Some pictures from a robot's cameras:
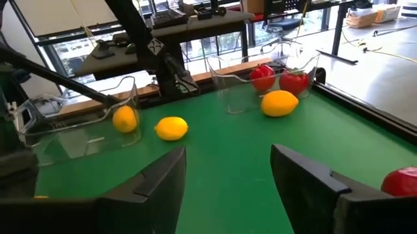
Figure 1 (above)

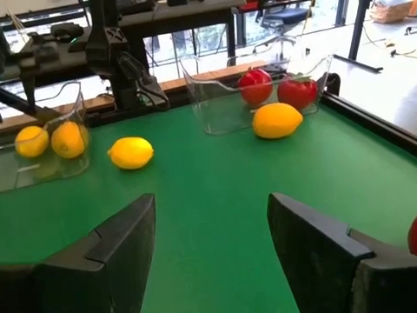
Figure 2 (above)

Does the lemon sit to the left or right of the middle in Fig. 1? right
